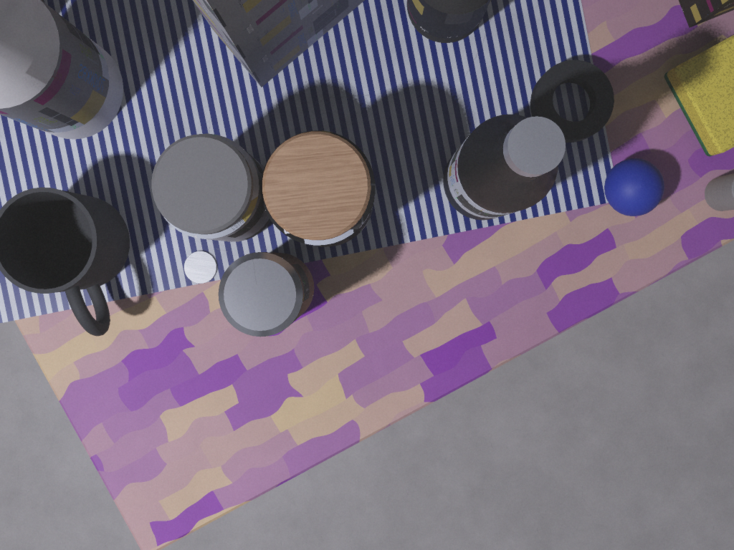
Question: Could you check which is nearer to the camera, the jar @ <318, 188> or the mug @ <63, 248>?
Answer: jar

Question: Would the can @ <265, 292> be more than 0.3 meters from the camera in this shot? Return a boolean.
Answer: True

Question: Less than 0.38 meters from the camera: is that where the surface at <466, 194> is? Return a boolean.
Answer: False

Question: Using depth, how far is the jar @ <318, 188> from the can @ <265, 292> in meters? Number only.
Answer: 0.072

Question: how far away is the mug @ <63, 248> from the surface at <282, 245>
Give it in meters. Number only.
Answer: 0.165

Question: How far would I have to move to get from the surface at <397, 167> to the surface at <466, 194> in a straight line in meters? Number only.
Answer: 0.126

